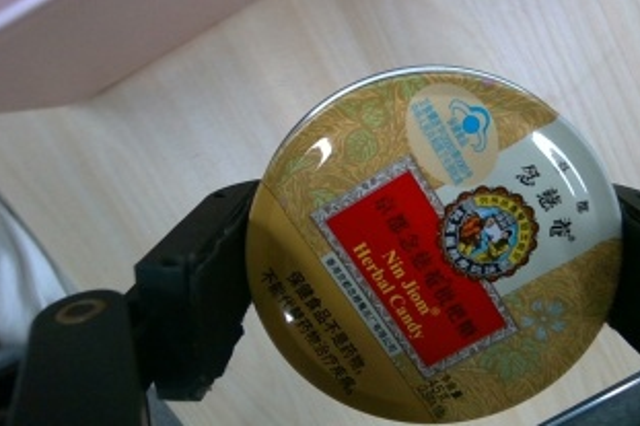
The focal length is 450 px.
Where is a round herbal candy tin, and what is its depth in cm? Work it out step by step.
Location: (435, 225)
Endpoints: (247, 244), (620, 244)
Size in pixels = 620 - 247 = 373 px
Physical size: about 5.9 cm
Distance from the camera = focal length * physical size / size in pixels = 450 * 5.9 / 373 = 7.1 cm
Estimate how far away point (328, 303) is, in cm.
7.2
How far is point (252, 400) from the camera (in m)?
0.279
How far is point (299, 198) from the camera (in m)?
0.069
